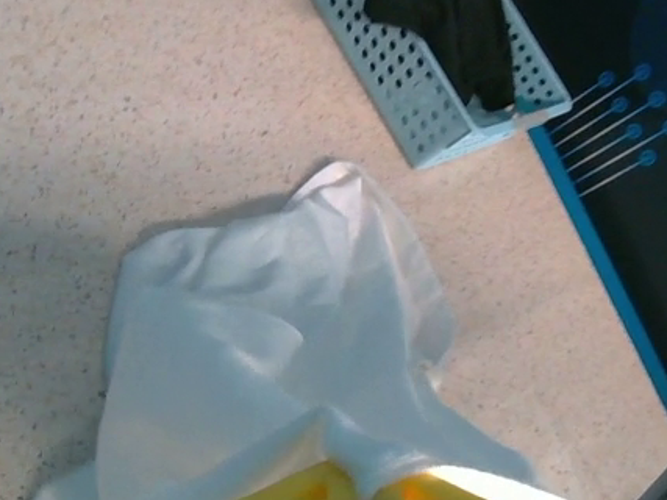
Does the spot at (513, 158) lie beyond 20 inches of the camera? yes
I'd like the distance from the camera to the spot at (524, 80). I need it in inches. 26.7 inches
Tell me the distance from the viewpoint to the spot at (653, 80). I need it in inches. 27.2 inches
What's the distance from my viewpoint to the spot at (355, 228)? I need it in inches. 19.5 inches
please estimate depth for the spot at (164, 24)
I need it in inches. 18.8 inches
Is the spot at (500, 308) less than 12 inches from the camera? no
Can you tell how far the spot at (483, 89) is from the camera? I need it in inches. 26.8 inches
Determine the distance from the spot at (524, 80) to the spot at (483, 89). I need it in inches. 1.8 inches
